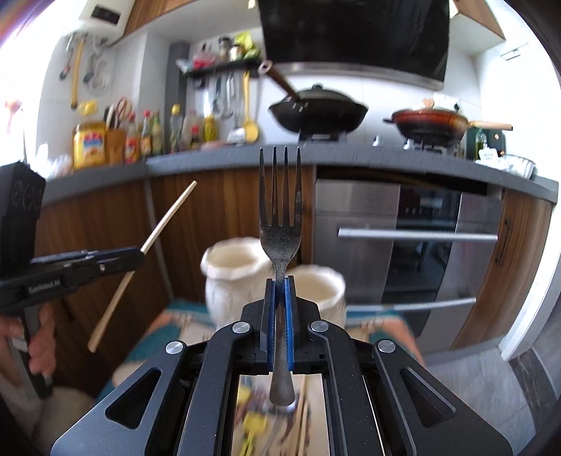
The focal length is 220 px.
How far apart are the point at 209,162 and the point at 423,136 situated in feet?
2.28

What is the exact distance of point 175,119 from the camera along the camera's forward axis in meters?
0.77

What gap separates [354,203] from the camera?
47.2 centimetres

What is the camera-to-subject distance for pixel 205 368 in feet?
0.18

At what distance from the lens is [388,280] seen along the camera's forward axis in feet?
1.72

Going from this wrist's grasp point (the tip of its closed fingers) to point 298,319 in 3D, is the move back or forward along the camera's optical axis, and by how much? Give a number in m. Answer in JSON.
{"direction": "back", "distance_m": 0.046}

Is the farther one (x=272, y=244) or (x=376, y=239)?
(x=376, y=239)

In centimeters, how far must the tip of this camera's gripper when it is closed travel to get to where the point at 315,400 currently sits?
18.4

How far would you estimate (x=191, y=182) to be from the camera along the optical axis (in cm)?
52.0

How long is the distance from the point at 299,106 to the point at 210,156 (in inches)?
12.32

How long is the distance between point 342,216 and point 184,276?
50.4cm

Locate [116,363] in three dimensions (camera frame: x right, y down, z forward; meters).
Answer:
(-0.439, 0.351, 0.369)

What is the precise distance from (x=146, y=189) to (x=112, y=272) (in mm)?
516

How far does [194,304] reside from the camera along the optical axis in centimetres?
37.6

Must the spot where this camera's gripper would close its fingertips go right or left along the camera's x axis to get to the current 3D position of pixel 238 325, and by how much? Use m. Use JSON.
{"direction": "left", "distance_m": 0.018}

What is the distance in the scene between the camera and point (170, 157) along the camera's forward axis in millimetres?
477

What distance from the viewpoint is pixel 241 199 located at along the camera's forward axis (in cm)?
51.3

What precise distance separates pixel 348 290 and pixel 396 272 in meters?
0.14

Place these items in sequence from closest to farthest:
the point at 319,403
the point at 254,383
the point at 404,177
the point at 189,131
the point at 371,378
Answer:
the point at 371,378 → the point at 319,403 → the point at 254,383 → the point at 404,177 → the point at 189,131

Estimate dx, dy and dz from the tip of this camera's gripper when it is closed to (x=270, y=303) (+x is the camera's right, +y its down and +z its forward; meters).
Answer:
(-0.006, -0.004, -0.034)

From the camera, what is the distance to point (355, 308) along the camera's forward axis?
1.696 ft

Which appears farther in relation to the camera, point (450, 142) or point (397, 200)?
point (450, 142)

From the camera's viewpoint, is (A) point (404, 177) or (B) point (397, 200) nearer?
(B) point (397, 200)

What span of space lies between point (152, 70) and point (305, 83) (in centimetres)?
80.1

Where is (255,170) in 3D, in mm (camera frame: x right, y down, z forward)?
(-59, -142, 484)

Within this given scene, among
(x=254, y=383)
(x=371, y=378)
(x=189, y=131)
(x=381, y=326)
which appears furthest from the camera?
(x=189, y=131)

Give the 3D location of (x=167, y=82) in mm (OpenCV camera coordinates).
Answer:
(-621, -822, 854)
